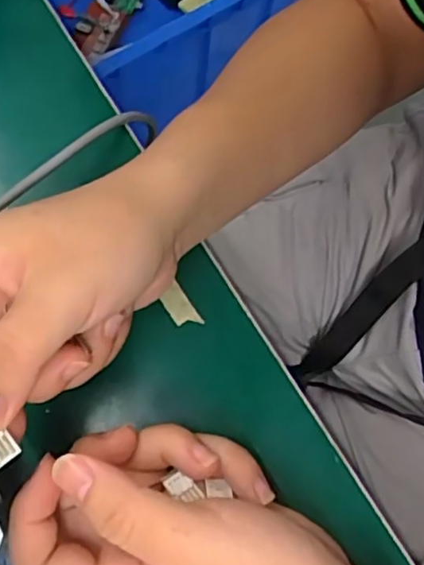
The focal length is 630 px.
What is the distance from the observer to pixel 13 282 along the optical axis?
237mm

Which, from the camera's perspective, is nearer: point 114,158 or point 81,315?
point 81,315

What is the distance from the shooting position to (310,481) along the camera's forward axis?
1.008ft

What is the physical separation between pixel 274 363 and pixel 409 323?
21.8cm

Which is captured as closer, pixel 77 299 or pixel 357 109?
pixel 77 299

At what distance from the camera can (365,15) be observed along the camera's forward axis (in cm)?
36.9

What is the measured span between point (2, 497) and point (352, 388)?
14.69 inches

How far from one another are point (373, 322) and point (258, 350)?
0.224 m

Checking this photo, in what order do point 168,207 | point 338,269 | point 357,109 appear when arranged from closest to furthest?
point 168,207
point 357,109
point 338,269

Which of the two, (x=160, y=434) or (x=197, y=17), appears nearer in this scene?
(x=160, y=434)

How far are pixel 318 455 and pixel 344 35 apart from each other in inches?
9.13

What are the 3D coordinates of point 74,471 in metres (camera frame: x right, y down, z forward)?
(-0.051, 0.070, 0.231)

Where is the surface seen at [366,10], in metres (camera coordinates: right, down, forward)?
(0.090, -0.159, 0.371)

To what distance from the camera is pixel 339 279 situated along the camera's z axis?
21.31 inches

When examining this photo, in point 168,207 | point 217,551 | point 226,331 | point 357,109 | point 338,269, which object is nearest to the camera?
point 217,551

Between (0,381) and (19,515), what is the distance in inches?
2.16

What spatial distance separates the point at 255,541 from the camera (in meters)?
0.226

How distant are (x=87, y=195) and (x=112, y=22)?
2.562ft

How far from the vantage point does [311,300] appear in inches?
21.74

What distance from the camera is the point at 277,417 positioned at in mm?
318

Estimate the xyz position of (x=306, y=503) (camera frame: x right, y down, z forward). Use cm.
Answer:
(4.4, 10.5, 30.4)

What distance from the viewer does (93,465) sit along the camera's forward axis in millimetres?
233

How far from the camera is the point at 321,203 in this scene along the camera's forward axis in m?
0.516
